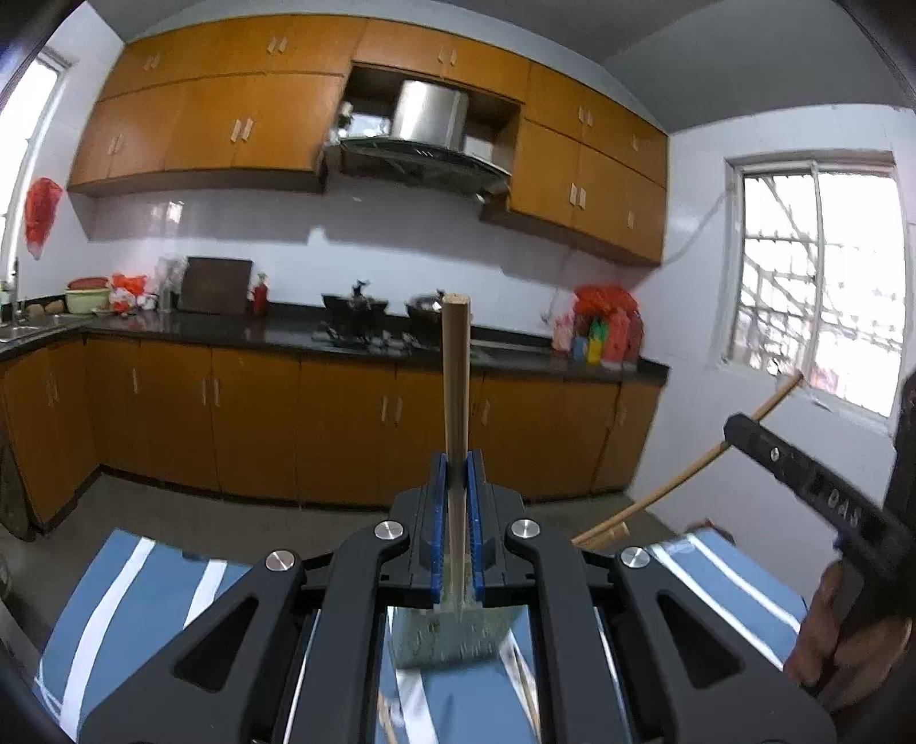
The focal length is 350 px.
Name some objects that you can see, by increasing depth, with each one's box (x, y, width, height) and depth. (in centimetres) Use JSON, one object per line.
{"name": "wooden cabinet", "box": [139, 341, 80, 149], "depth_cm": 111.3}
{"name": "wooden cabinet", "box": [232, 74, 112, 97], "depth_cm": 114.8}
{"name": "wooden cabinet", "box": [211, 349, 88, 151], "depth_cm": 122.8}
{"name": "stainless steel range hood", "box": [327, 81, 183, 116], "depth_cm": 126.5}
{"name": "wooden cabinet", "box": [297, 360, 99, 145], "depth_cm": 135.7}
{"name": "wooden cabinet", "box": [524, 64, 63, 77], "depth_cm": 146.1}
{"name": "wooden cabinet", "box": [380, 368, 65, 136], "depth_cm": 146.2}
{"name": "dark cutting board", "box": [179, 257, 73, 58], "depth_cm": 149.1}
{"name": "wooden cabinet", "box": [509, 121, 72, 106], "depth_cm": 156.5}
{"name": "red bottle", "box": [252, 272, 16, 45], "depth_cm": 157.8}
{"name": "wooden cabinet", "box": [582, 89, 86, 99], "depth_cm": 159.3}
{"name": "wooden cabinet", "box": [593, 381, 67, 109], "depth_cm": 183.0}
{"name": "red plastic bag", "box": [574, 285, 64, 32], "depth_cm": 204.3}

